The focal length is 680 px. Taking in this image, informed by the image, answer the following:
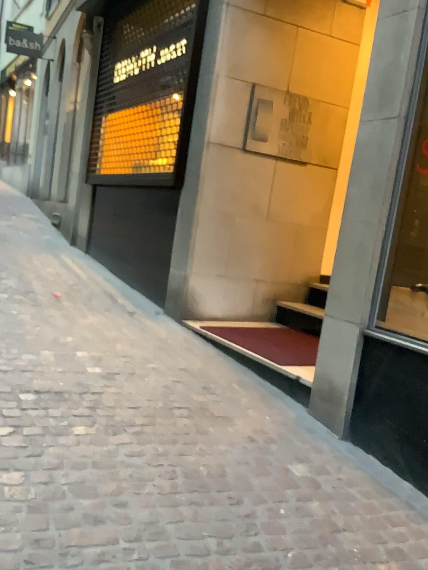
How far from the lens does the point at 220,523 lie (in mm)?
2395

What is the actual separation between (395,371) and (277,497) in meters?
0.90

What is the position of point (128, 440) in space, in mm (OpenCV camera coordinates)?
(-378, 688, 2983)

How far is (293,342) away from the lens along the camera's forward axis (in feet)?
15.9

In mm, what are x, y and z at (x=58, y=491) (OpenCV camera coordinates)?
(-563, 749, 2443)

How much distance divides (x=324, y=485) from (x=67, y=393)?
1.37 m

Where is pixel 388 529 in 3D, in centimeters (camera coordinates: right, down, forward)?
(66, 92, 254)

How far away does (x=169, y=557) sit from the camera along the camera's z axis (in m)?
2.13

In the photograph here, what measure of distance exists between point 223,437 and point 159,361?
1122mm

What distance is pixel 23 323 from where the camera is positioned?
4503 millimetres

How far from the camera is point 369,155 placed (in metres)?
3.42

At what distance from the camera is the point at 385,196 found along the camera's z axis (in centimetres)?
335

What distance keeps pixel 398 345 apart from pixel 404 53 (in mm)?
1411

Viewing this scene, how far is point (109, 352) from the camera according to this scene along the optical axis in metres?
4.23

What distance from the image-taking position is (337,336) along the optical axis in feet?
11.4

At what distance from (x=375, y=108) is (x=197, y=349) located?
2.02 metres

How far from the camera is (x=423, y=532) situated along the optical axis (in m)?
2.57
